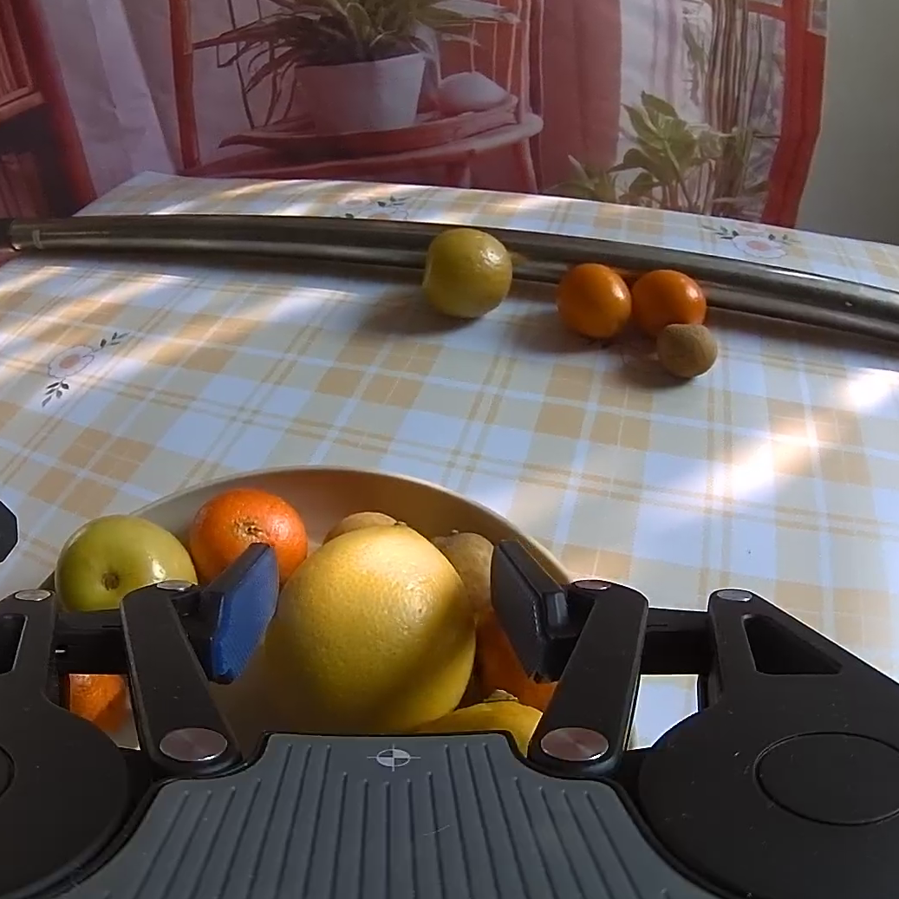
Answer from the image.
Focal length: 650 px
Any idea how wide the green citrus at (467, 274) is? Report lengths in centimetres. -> 4.6 cm
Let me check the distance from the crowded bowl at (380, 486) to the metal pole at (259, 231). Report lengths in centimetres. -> 24.4 cm
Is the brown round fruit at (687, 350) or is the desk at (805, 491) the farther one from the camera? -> The brown round fruit
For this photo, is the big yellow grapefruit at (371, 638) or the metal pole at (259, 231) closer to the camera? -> The big yellow grapefruit
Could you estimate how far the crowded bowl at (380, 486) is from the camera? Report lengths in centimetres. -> 22.5 cm
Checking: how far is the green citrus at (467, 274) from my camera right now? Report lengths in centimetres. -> 31.9 cm
